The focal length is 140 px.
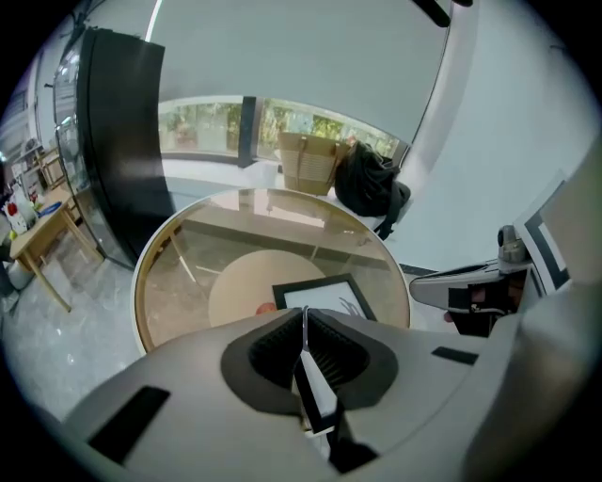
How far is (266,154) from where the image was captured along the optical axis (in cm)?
83.4

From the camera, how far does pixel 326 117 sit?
2.345 ft

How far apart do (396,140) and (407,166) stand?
205 mm

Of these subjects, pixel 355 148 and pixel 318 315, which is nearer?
pixel 318 315

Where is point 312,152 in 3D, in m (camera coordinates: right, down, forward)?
(0.049, -0.377, 0.554)

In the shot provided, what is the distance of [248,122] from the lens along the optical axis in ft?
1.946

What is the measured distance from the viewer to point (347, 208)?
0.666m

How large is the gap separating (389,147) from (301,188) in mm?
700

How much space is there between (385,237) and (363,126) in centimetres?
71.0

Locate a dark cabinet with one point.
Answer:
(117, 141)

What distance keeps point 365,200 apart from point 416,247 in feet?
1.844

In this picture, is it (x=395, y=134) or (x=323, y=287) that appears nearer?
(x=323, y=287)

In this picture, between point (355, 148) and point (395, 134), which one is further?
point (395, 134)

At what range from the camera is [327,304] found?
199 mm

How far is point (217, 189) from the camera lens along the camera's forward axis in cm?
59.6

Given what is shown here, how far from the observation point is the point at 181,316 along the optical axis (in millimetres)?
439

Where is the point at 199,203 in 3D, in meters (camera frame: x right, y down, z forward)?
(-0.276, -0.098, 0.334)

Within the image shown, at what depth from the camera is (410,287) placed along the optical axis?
0.457 ft

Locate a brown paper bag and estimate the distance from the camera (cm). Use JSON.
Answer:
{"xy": [309, 159], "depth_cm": 57.2}
